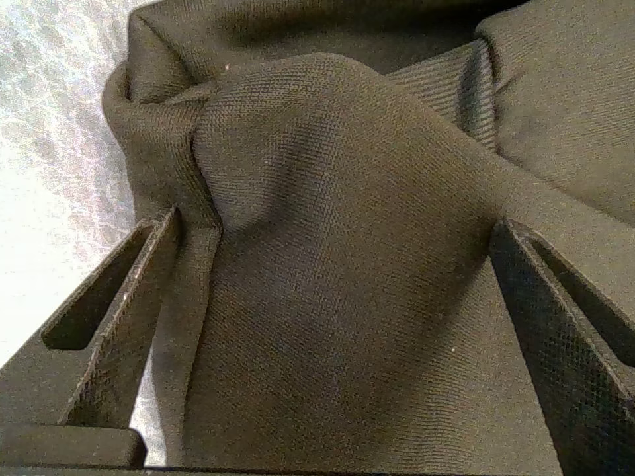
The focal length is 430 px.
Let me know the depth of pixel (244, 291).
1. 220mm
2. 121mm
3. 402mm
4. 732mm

2.

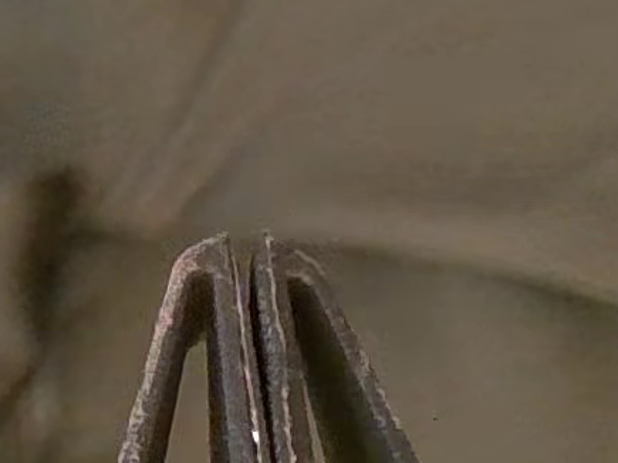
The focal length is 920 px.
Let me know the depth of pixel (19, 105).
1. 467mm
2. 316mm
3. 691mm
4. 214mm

2.

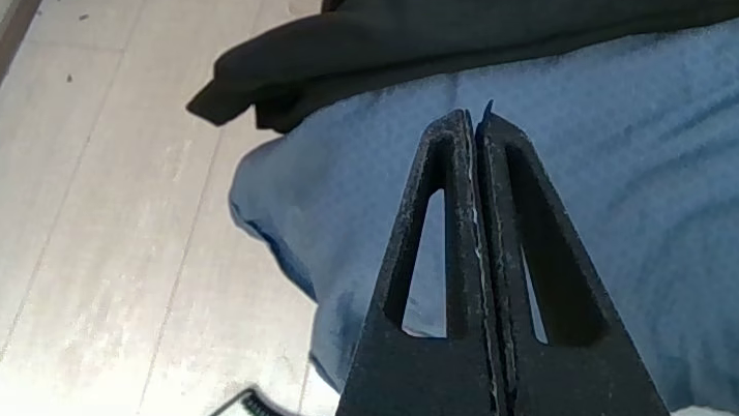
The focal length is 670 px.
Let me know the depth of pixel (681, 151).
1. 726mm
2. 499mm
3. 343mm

3.

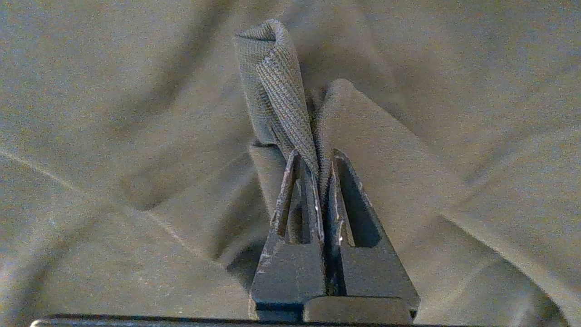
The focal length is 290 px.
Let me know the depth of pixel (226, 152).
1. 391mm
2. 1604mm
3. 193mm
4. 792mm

3.

